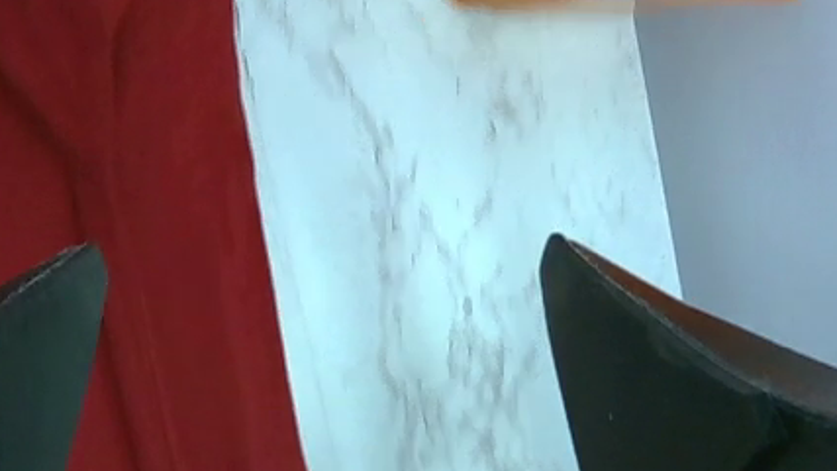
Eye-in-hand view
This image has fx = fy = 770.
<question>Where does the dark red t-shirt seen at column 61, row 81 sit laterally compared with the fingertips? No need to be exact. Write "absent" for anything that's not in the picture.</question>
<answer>Left: 0.13 metres</answer>
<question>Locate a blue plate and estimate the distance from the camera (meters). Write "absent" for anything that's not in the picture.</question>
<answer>absent</answer>
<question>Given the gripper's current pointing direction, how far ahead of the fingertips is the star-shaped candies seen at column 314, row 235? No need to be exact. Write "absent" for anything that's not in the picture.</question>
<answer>absent</answer>
